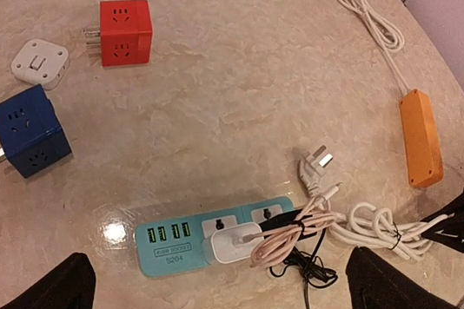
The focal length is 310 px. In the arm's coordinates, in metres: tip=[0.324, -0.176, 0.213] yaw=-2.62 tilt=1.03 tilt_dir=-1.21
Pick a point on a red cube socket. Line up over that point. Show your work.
Red cube socket: pixel (126, 26)
Spot straight below the gripper: (163, 280)
Offset right in the image: about -0.064 m
Offset up in the image: about 0.248 m
Image right, in the arm's axes = (cos(yaw), sin(yaw)) = (cos(-2.62), sin(-2.62)) = (-0.867, -0.498)
Image up, in the arm's axes = (-sin(yaw), cos(yaw)) = (0.498, -0.867)
Move = offset right * image right + offset up * image up = -0.064 * (-0.867, -0.498) + 0.248 * (0.498, -0.867) = (0.179, -0.183) m
Goal = tip + move = (0.324, -0.176) + (0.179, -0.183) = (0.503, -0.359) m
Distance to move = sqrt(0.179^2 + (-0.183)^2) = 0.256 m
Lined up before moving (within 0.02 m)? 0.256 >= 0.02, so no
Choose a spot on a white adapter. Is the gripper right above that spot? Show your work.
White adapter: pixel (42, 62)
Spot straight below the gripper: (163, 280)
Offset right in the image: about -0.163 m
Offset up in the image: about 0.220 m
Image right, in the arm's axes = (cos(yaw), sin(yaw)) = (cos(-2.62), sin(-2.62)) = (-0.867, -0.498)
Image up, in the arm's axes = (-sin(yaw), cos(yaw)) = (0.498, -0.867)
Move = offset right * image right + offset up * image up = -0.163 * (-0.867, -0.498) + 0.220 * (0.498, -0.867) = (0.251, -0.110) m
Goal = tip + move = (0.324, -0.176) + (0.251, -0.110) = (0.575, -0.286) m
Distance to move = sqrt(0.251^2 + (-0.110)^2) = 0.274 m
Lined up (within 0.02 m)? 0.274 >= 0.02, so no
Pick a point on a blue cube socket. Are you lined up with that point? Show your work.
Blue cube socket: pixel (32, 137)
Spot straight below the gripper: (163, 280)
Offset right in the image: about -0.128 m
Offset up in the image: about 0.105 m
Image right, in the arm's axes = (cos(yaw), sin(yaw)) = (cos(-2.62), sin(-2.62)) = (-0.867, -0.498)
Image up, in the arm's axes = (-sin(yaw), cos(yaw)) = (0.498, -0.867)
Move = offset right * image right + offset up * image up = -0.128 * (-0.867, -0.498) + 0.105 * (0.498, -0.867) = (0.163, -0.027) m
Goal = tip + move = (0.324, -0.176) + (0.163, -0.027) = (0.487, -0.203) m
Distance to move = sqrt(0.163^2 + (-0.027)^2) = 0.165 m
Lined up (within 0.02 m)? 0.165 >= 0.02, so no
